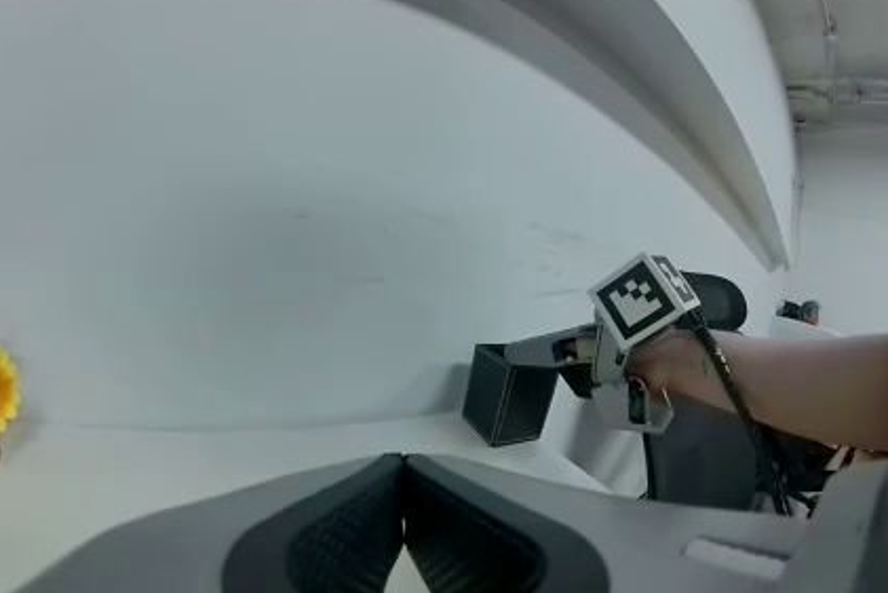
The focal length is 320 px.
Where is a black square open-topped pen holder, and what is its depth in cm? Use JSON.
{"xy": [507, 408], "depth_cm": 38.1}
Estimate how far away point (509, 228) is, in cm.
46.3
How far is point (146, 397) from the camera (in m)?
0.305
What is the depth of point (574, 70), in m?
0.457
